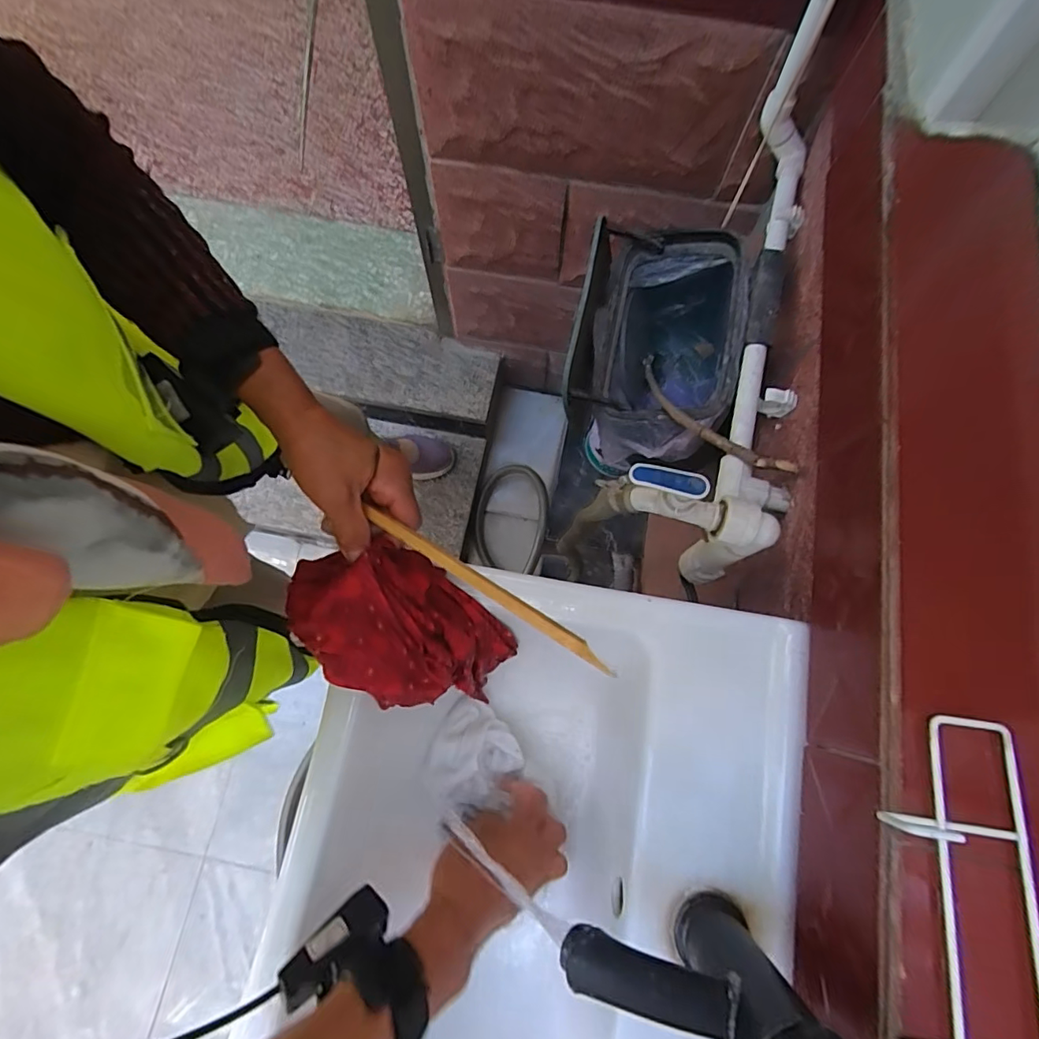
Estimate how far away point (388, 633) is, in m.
0.358
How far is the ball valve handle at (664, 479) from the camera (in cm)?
36.9
